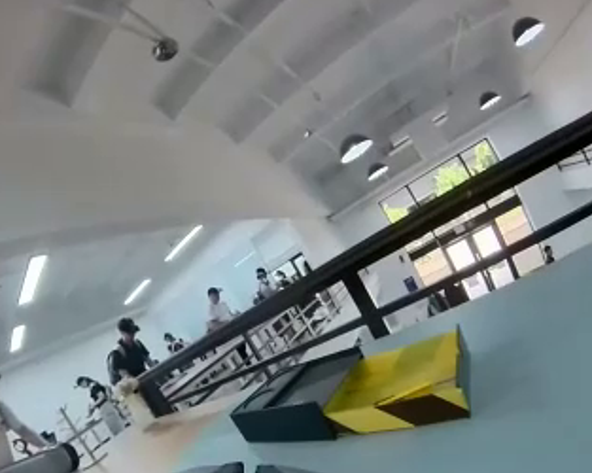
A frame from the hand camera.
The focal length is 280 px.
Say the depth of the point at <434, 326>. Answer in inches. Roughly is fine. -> 25 inches
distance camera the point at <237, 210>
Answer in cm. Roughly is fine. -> 388 centimetres
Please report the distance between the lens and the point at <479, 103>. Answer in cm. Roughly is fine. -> 572 centimetres
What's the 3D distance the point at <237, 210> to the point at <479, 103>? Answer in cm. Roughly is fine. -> 561 centimetres
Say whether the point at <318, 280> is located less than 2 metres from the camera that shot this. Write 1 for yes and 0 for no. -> 1
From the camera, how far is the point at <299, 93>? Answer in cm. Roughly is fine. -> 452 centimetres
